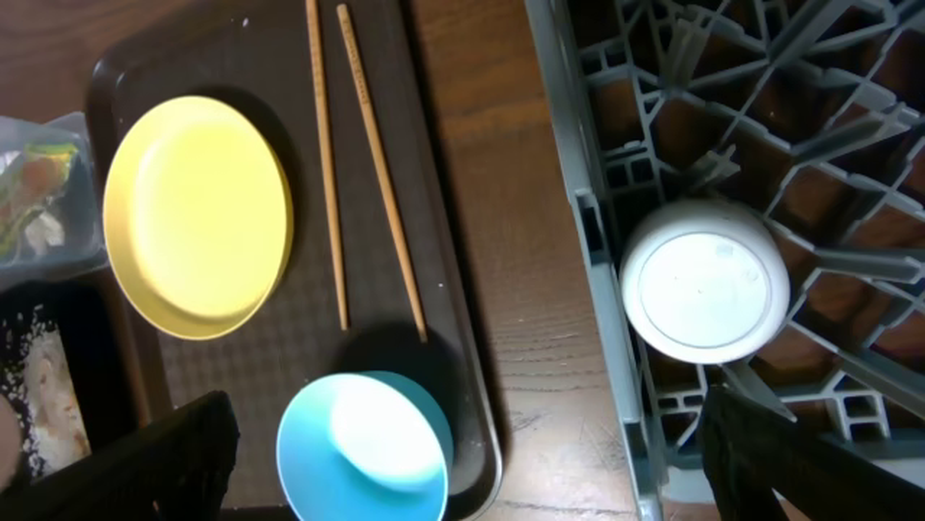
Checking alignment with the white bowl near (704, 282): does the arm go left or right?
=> Looks like right.
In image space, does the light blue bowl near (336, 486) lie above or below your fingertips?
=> In the image, the light blue bowl near (336, 486) is below the fingertips.
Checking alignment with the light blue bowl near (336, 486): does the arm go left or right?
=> Looks like left.
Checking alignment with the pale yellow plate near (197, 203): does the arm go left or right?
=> Looks like left.
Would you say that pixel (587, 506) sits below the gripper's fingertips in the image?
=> Yes.
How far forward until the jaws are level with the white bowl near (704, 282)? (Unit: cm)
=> 8.1 centimeters along the approach axis.
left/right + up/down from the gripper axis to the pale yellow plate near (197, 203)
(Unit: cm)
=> It's 21.0 centimeters left and 4.3 centimeters down in the gripper's frame.
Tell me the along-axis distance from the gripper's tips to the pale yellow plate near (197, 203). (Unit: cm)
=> Looks like 28.3 centimeters.
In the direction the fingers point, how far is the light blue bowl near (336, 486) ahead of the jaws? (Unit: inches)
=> Approximately 6.4 inches.
